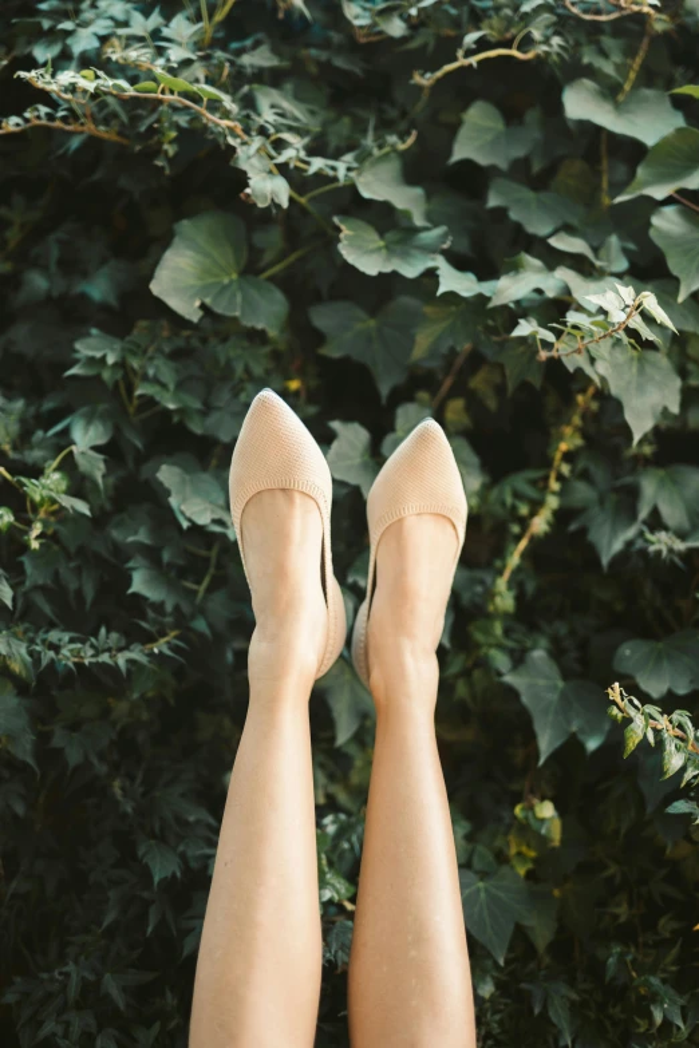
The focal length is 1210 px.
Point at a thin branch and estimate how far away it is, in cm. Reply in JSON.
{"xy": [153, 98], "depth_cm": 105.0}
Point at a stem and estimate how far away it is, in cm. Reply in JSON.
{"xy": [549, 485], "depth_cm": 107.8}
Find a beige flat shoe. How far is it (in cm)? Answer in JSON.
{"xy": [296, 470], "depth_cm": 91.4}
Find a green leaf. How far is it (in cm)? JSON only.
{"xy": [216, 275], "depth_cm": 106.3}
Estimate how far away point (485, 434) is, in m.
1.191
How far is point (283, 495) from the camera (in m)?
0.917
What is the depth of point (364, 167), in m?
1.066
